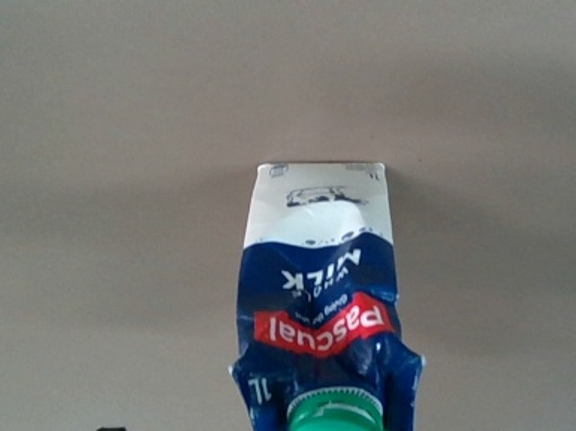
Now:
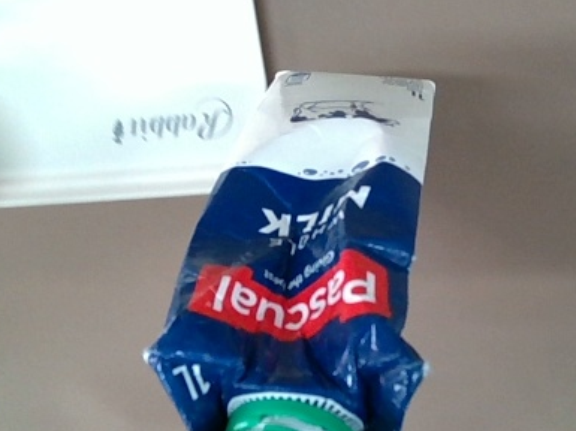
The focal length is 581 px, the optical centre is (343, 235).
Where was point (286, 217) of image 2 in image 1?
moved
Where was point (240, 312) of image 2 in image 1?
moved
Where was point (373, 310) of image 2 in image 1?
moved
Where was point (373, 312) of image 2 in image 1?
moved
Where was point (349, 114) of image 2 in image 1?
moved
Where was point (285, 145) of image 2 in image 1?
moved
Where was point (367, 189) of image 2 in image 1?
moved
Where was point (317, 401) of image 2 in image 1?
moved
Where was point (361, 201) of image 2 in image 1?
moved
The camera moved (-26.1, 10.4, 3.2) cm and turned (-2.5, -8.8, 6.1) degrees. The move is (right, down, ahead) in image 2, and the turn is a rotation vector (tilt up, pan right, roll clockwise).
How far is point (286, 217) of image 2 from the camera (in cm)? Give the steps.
Match in image 1: it moved, so can't triangulate
Depth by eye: about 16.6 cm
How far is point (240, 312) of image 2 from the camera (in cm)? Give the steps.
Match in image 1: it moved, so can't triangulate
Depth by eye: about 13.0 cm
